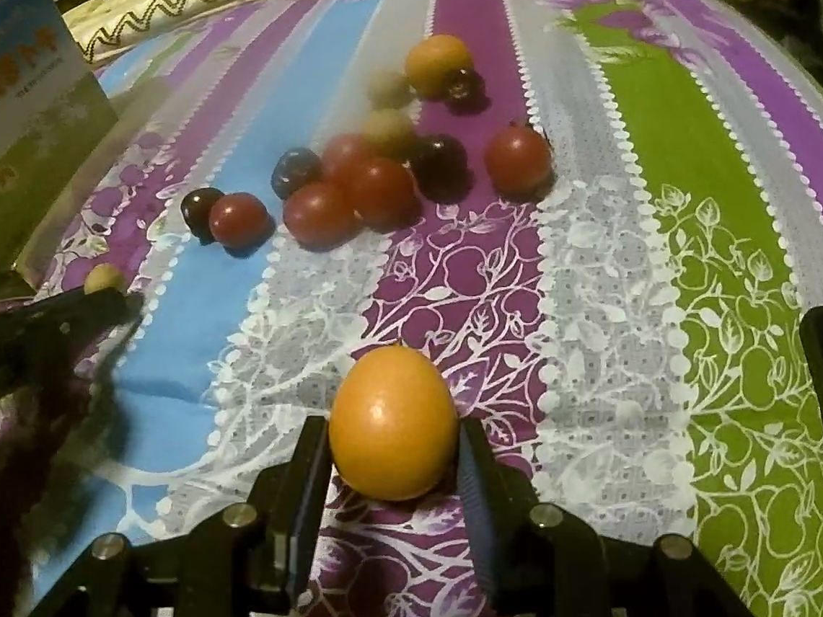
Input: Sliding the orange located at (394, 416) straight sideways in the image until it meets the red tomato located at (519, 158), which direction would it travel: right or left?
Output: right
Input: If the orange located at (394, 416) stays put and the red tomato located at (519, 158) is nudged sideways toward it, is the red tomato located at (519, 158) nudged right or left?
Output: left
